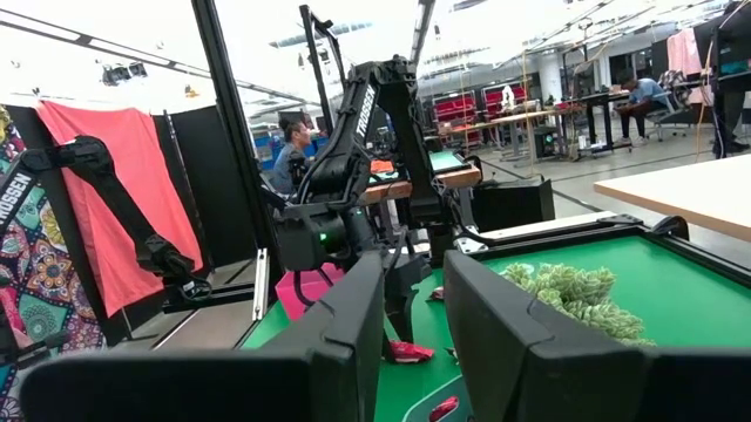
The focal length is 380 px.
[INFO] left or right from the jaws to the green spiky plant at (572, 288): right
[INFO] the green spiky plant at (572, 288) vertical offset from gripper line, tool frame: down by 11.4cm
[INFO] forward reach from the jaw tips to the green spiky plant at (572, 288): 17.0cm
